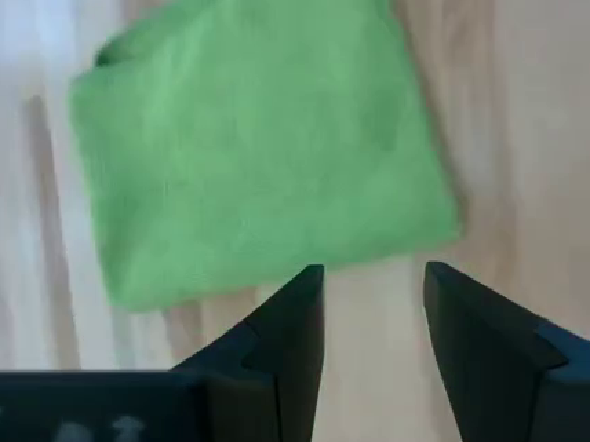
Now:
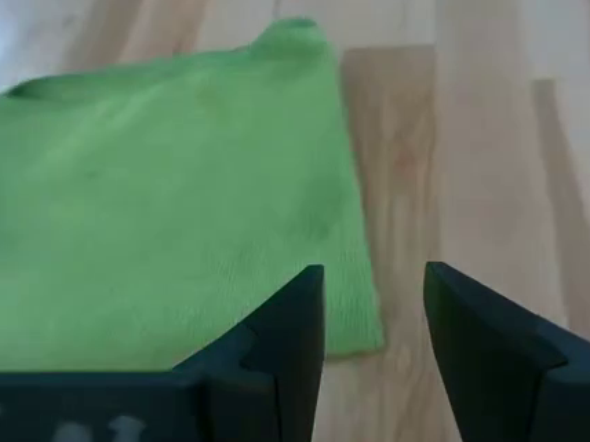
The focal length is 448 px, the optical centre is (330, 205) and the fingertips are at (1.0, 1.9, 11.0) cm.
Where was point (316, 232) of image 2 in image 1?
[383, 142]
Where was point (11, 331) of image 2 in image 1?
[190, 262]
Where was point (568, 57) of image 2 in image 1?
out of view
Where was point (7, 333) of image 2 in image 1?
[189, 265]
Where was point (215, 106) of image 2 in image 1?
[258, 26]
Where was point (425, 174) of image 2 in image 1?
[484, 42]
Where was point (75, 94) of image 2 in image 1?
[142, 46]
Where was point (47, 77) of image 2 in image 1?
[115, 40]
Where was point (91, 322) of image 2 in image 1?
[238, 248]
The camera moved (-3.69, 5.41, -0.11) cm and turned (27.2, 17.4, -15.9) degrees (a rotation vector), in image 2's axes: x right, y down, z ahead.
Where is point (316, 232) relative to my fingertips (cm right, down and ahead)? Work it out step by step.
Same point in image 1: (383, 142)
Lens distortion: small
Corrected for the turn = (383, 142) rotated by (-27.2, -17.4, 15.9) degrees = (229, 358)
Parallax in y = 358 - 232 = 126 px
Pixels from centre = 358 - 205 = 153 px
Depth = (focal length · move down - pixels from centre · move ahead) / parallax = (448 · 5.41 - 153 · (-0.11)) / 126 = (2423.68 - (-16.83)) / 126 = 2440.51 / 126 = 19.4 cm
Right of the camera = (x - centre x) · depth / focal length = (316 - 330) · 19.4 / 448 = -0.6 cm
Down from the camera = (y - centre y) · depth / focal length = (232 - 205) · 19.4 / 448 = 1.2 cm
Offset = (right, down, depth) - fingertips = (-0.6, 1.2, 19.4) - (1.0, 1.9, 11.0) = (-1.6, -0.7, 8.4) cm
Is that point where the fingertips would close? no
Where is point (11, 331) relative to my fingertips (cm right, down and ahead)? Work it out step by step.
Same point in image 1: (190, 262)
Lens distortion: small
Corrected for the turn = (190, 262) rotated by (-27.2, -17.4, 15.9) degrees = (-82, 461)
Parallax in y = 461 - 331 = 130 px
Pixels from centre = 461 - 205 = 256 px
Depth = (focal length · move down - pixels from centre · move ahead) / parallax = (448 · 5.41 - 256 · (-0.11)) / 130 = (2423.68 - (-28.16)) / 130 = 2451.84 / 130 = 18.9 cm
Right of the camera ≈ -13.7 cm
Down from the camera ≈ 5.4 cm
Offset = (right, down, depth) - fingertips = (-13.7, 5.4, 18.9) - (1.0, 1.9, 11.0) = (-14.7, 3.5, 7.9) cm
Is that point where the fingertips would close? no
